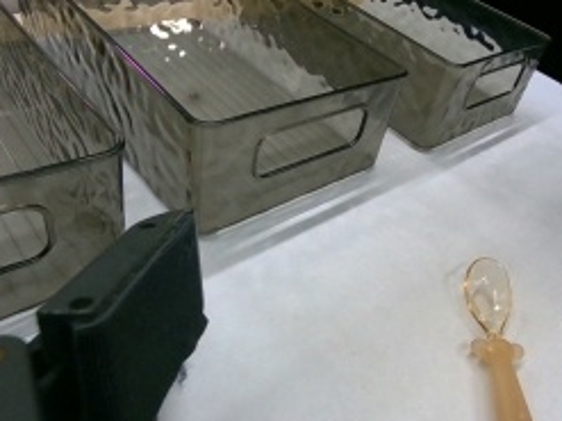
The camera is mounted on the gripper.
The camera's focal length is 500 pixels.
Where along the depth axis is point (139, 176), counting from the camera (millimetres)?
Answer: ~313 millimetres.
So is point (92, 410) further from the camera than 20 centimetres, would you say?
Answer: Nope.
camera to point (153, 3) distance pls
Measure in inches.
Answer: ~18.0 inches.
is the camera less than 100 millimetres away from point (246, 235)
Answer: Nope.
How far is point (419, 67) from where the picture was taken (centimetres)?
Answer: ~34.9 centimetres.
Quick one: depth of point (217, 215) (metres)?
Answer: ~0.277 metres.
